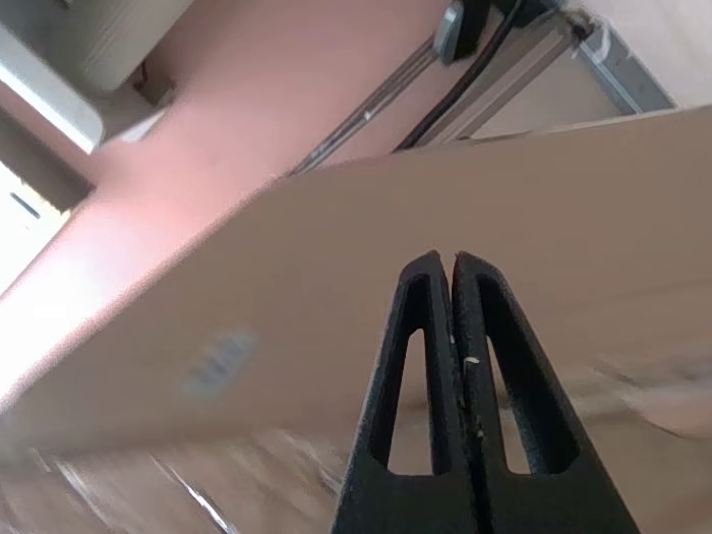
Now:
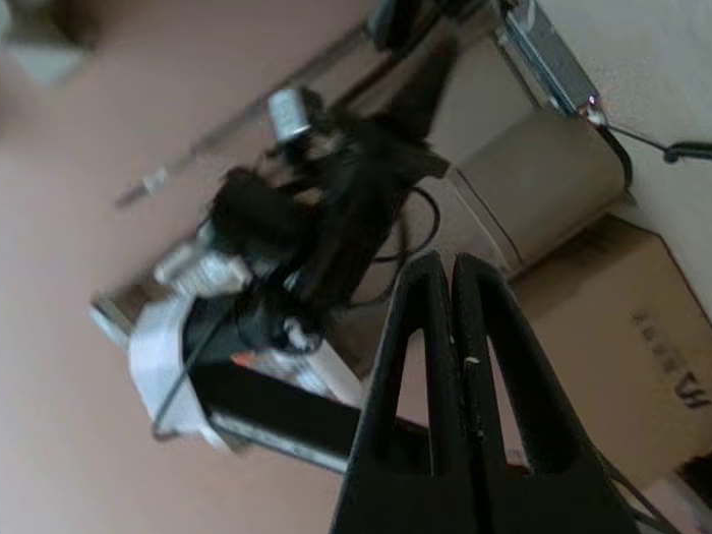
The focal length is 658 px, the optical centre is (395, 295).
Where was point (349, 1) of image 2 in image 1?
[413, 20]
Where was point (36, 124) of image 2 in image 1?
[131, 181]
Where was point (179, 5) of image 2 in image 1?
[247, 49]
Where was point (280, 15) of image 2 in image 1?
[345, 44]
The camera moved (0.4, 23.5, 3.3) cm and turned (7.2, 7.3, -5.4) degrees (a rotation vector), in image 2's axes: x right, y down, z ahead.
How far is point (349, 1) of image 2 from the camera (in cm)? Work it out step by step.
Same point in image 1: (413, 20)
Lens distortion: small
With the camera's turn undone = (413, 20) rotated by (-7.2, -7.3, 5.4) degrees = (351, 111)
Shift in y = 111 − 1 = 110 px
Pixels from centre = 111 − 295 = -184 px
Depth = (focal length × move down − pixels from centre × move ahead) ÷ shift = (658 × 23.5 − (-184) × 3.3) ÷ 110 = (15463 − (-607.2)) ÷ 110 = 16070.2 ÷ 110 = 146.1 cm
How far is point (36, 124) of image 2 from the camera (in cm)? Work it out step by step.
Same point in image 1: (131, 181)
Lens distortion: small
With the camera's turn undone = (131, 181) rotated by (-7.2, -7.3, 5.4) degrees = (42, 231)
Shift in y = 231 − 124 = 107 px
Pixels from centre = 231 − 295 = -64 px
Depth = (focal length × move down − pixels from centre × move ahead) ÷ shift = (658 × 23.5 − (-64) × 3.3) ÷ 107 = (15463 − (-211.2)) ÷ 107 = 15674.2 ÷ 107 = 146.5 cm
